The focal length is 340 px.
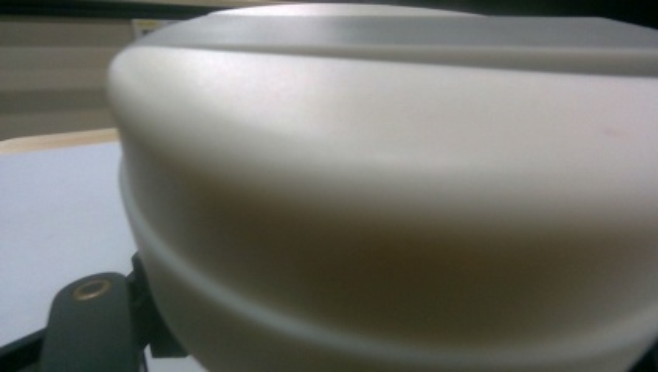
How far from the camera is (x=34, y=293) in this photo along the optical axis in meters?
0.17

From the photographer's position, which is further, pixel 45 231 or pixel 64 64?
pixel 64 64

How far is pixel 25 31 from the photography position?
3.351 feet

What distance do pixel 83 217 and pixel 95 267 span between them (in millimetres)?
55

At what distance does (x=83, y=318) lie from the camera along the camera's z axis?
0.06m

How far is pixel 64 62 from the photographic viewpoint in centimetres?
110.7

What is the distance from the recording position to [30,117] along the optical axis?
44.42 inches

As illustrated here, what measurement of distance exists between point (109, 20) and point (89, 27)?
6.4cm

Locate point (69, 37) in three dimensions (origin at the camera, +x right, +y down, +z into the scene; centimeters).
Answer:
(-84.5, -48.2, 108.4)

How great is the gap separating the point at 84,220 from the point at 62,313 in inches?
7.67

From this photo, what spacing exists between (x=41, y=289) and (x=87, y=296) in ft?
0.49

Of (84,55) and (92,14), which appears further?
(84,55)

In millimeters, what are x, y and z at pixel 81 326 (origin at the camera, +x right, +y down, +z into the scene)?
(-45, 25, 61)

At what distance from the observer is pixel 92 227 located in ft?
0.72

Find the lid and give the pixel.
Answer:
(388, 194)

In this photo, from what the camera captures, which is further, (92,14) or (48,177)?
(92,14)

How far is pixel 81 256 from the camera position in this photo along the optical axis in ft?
0.64

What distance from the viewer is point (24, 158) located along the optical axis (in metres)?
0.28
